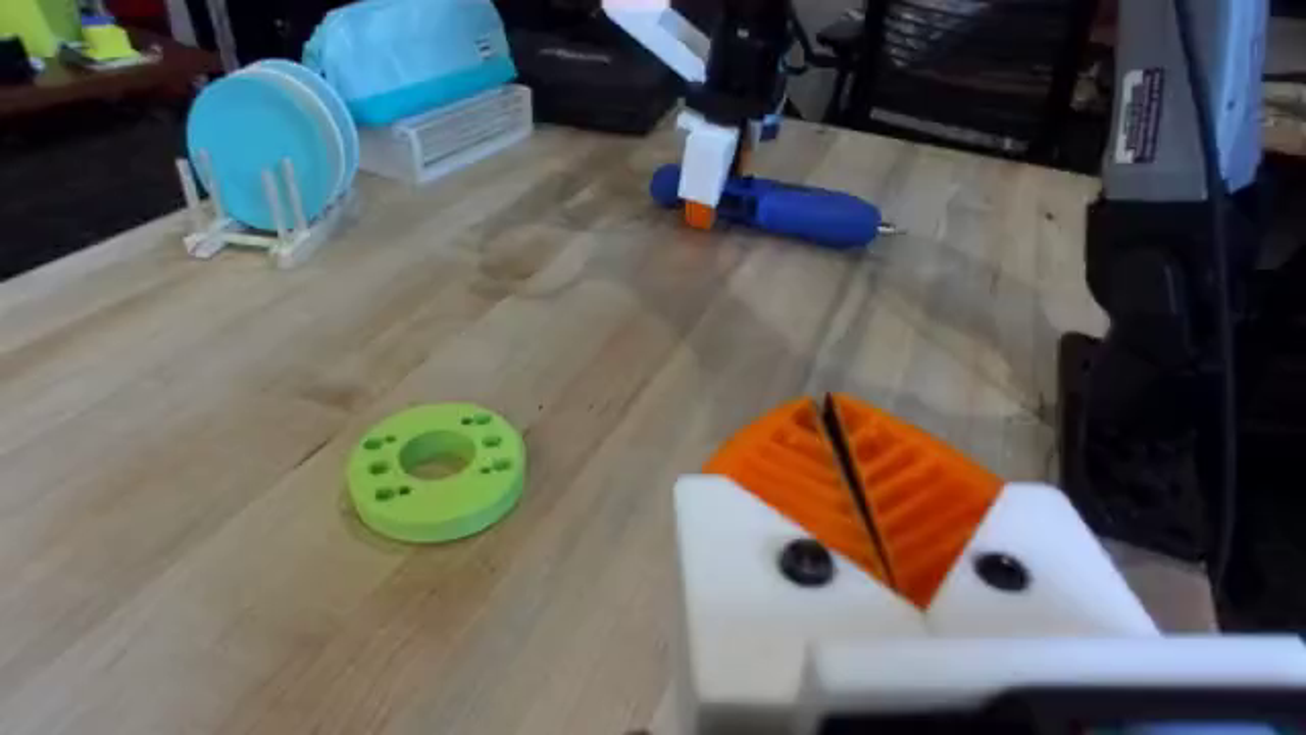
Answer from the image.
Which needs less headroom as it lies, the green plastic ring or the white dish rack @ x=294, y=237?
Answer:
The green plastic ring.
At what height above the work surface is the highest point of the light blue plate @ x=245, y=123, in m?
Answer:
Approximately 0.116 m.
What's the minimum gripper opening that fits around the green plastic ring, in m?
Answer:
Approximately 0.088 m.
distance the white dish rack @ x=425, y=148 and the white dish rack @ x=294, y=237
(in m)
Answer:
Approximately 0.181 m.
